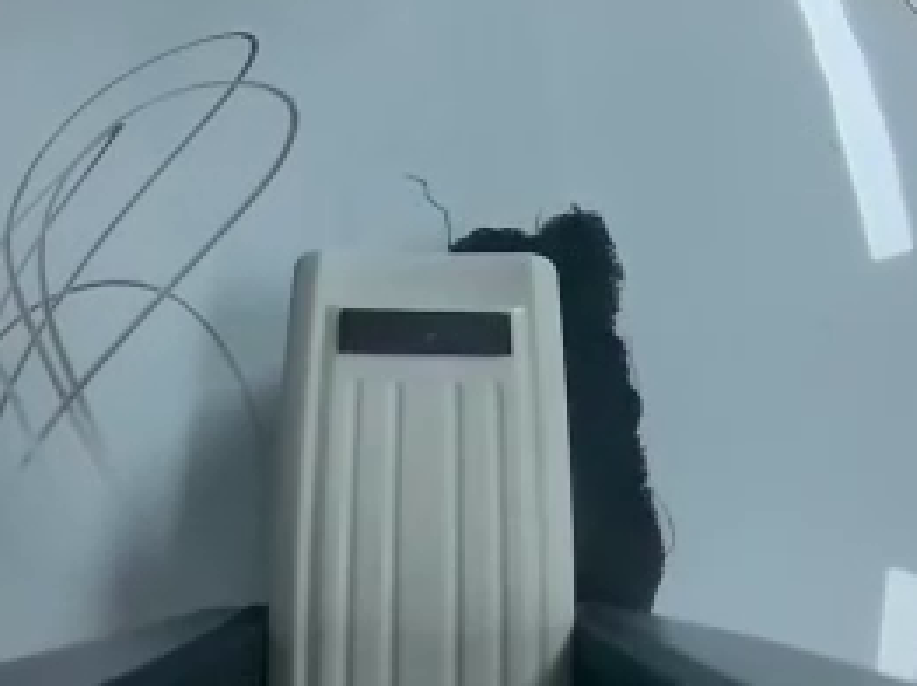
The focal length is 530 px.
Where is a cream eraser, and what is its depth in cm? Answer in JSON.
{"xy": [418, 512], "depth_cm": 8.9}
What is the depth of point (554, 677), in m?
0.08
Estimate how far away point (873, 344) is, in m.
0.13
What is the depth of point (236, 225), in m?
0.15
